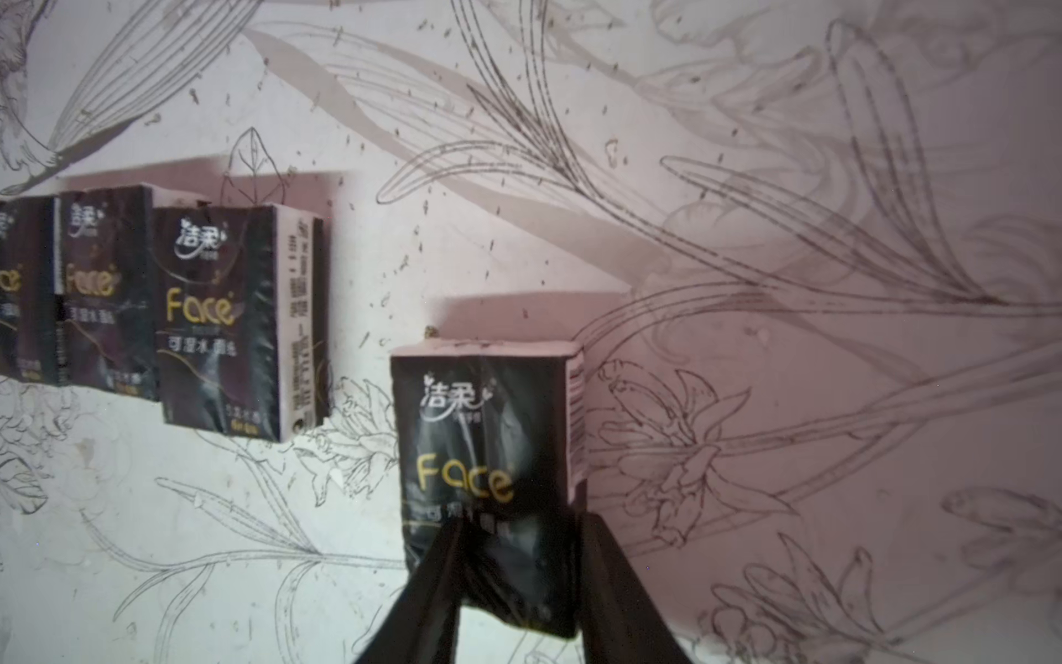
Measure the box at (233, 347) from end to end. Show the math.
True span ≈ 6.1 cm
Edge pixels: (232, 434), (236, 207)
Span in pixels = √((236 − 232)² + (434 − 207)²) = 227 px
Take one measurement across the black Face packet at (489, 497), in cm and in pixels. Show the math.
True span ≈ 6.1 cm
Edge pixels: (486, 343), (492, 613)
Span in pixels = √((492 − 486)² + (613 − 343)²) = 270 px
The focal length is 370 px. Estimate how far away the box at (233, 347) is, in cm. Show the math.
Depth = focal length × true span ÷ span in pixels = 370 × 6.1 ÷ 227 = 9.9 cm
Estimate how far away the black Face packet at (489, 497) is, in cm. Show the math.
Depth = focal length × true span ÷ span in pixels = 370 × 6.1 ÷ 270 = 8.4 cm
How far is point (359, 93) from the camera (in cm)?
11.5
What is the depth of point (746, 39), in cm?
8.5
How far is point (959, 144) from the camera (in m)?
0.075
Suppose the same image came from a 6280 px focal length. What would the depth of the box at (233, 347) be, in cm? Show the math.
Depth = focal length × true span ÷ span in pixels = 6280 × 6.1 ÷ 227 = 168.8 cm
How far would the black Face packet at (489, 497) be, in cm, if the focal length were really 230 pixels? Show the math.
Depth = focal length × true span ÷ span in pixels = 230 × 6.1 ÷ 270 = 5.2 cm
